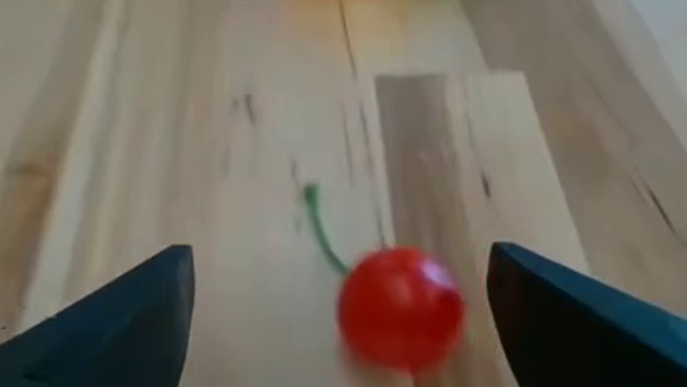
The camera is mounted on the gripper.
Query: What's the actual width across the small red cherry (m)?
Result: Approx. 0.026 meters
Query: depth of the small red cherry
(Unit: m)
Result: Approx. 0.112 meters
